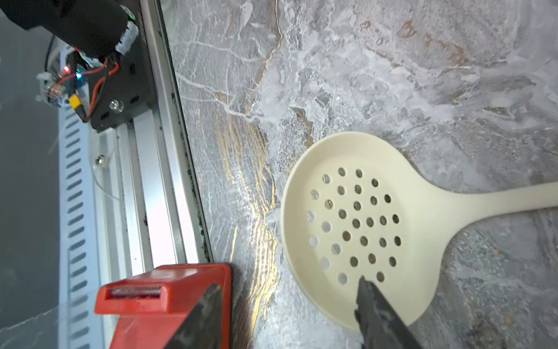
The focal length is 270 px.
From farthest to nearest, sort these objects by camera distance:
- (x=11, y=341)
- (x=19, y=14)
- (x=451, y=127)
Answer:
(x=11, y=341)
(x=19, y=14)
(x=451, y=127)

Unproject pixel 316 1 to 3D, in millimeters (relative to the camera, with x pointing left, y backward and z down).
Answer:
(-36, -241, -155)

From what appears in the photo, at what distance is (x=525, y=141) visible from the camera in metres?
0.168

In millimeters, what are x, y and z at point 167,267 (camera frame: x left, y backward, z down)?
(84, -218, 64)

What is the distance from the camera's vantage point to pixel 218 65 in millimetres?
263

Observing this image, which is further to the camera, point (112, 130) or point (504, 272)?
point (112, 130)

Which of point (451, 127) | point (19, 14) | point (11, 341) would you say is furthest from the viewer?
point (11, 341)

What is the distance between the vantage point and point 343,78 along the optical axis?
8.58 inches

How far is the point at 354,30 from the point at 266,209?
163 millimetres

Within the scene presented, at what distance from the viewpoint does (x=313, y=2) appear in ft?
0.796

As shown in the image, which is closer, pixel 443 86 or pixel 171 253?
pixel 443 86

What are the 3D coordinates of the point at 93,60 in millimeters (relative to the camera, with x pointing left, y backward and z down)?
(197, -288, -115)

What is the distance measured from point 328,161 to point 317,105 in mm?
58

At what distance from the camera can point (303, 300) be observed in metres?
0.193

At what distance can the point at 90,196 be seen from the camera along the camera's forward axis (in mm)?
274

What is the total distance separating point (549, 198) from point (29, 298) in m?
0.408

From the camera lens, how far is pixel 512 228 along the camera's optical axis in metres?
0.162

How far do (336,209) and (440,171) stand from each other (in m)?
0.077

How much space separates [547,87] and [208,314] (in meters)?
0.240

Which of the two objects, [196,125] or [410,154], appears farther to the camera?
[196,125]

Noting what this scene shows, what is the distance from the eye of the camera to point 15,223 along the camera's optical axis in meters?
0.293

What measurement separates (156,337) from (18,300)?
0.197 meters

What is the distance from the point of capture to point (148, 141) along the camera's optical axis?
270mm
